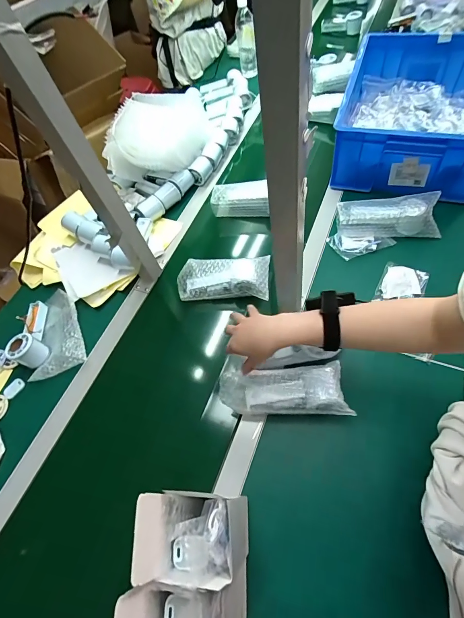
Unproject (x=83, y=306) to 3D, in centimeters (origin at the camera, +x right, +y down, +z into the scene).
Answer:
(-32.9, -0.7, 71.9)

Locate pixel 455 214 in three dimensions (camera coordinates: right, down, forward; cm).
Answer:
(50.6, -21.4, 70.4)

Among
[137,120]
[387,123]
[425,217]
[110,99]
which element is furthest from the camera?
[110,99]

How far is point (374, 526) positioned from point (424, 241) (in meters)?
0.560

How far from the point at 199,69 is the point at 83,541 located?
149.3cm

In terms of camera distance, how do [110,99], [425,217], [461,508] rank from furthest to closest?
[110,99]
[425,217]
[461,508]

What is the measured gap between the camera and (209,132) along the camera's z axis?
901 millimetres

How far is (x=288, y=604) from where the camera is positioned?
0.443 m

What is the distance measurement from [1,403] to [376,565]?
0.713m

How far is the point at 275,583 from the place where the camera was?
45.8 cm

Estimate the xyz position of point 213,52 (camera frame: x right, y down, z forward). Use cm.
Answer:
(-6.9, -97.4, 118.9)

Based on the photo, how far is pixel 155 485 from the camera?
0.722m

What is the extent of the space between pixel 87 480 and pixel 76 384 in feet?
0.658

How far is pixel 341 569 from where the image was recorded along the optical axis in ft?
1.521

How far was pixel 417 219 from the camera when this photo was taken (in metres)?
0.646

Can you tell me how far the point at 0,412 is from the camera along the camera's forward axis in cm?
64.4

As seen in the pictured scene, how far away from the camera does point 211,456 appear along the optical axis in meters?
0.770

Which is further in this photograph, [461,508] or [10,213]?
[10,213]

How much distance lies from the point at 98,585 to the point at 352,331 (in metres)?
0.646

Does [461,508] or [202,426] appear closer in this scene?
[461,508]

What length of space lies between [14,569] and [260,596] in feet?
1.379

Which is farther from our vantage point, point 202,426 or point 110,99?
point 110,99

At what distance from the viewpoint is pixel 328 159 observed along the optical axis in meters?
1.069
